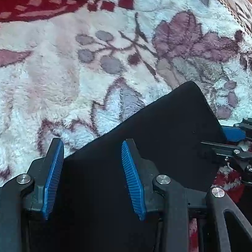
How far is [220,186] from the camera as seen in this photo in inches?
8.42

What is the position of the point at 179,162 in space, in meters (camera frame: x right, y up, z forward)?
(0.053, -0.036, 0.177)

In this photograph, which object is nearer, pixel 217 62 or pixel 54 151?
pixel 54 151

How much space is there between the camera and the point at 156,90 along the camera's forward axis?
0.226 meters

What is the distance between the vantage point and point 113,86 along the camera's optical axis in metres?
0.191

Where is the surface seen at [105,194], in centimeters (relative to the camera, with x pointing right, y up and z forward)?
(-1.4, -5.0, 13.1)

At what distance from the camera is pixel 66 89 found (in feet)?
0.542

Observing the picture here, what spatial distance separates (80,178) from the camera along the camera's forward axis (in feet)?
0.412

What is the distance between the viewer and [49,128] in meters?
0.143

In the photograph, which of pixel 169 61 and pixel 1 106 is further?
pixel 169 61

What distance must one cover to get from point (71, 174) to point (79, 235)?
45 mm

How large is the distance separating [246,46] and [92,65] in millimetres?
245

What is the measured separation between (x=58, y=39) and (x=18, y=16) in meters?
0.073

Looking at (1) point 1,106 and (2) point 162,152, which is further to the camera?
(2) point 162,152

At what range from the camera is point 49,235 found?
0.103 m

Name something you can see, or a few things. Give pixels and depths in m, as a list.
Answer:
- red-and-white floral blanket (39, 71): 0.159 m

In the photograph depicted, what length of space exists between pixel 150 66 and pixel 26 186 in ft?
0.721

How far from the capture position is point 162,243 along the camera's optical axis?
5.4 cm
